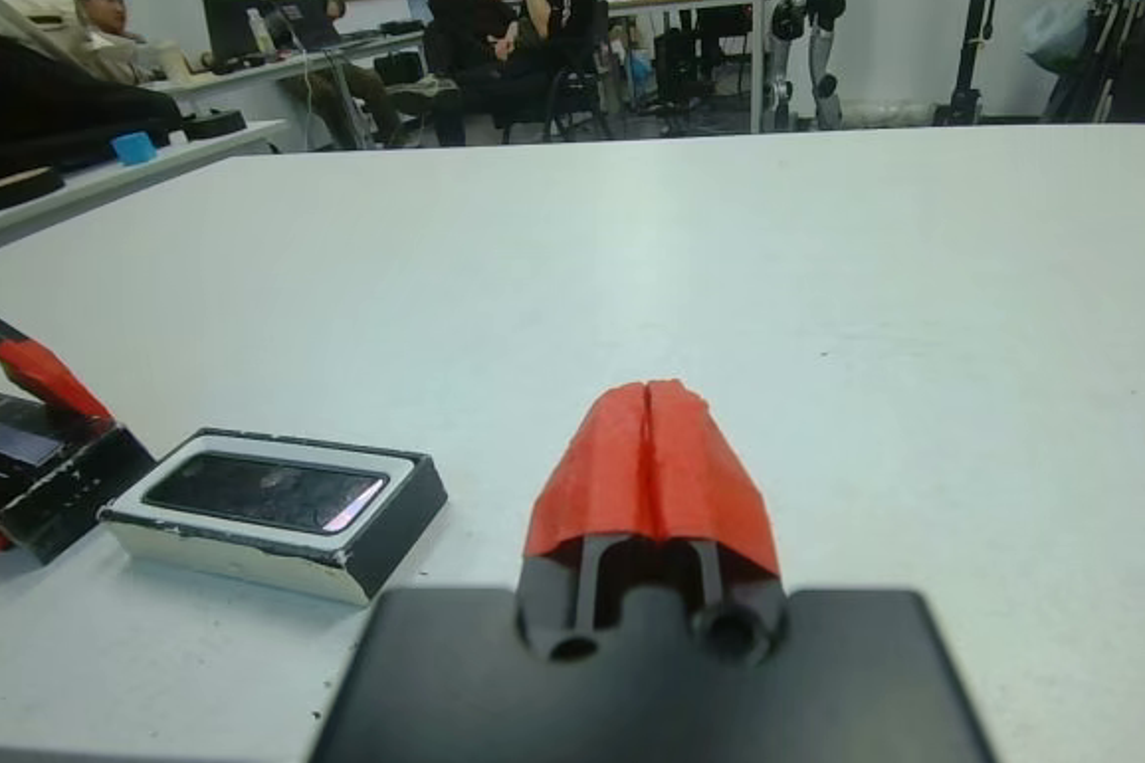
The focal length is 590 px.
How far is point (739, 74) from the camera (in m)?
3.147
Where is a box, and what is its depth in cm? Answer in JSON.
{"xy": [288, 542], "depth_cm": 17.5}
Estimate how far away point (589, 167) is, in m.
0.590
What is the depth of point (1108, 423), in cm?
20.9
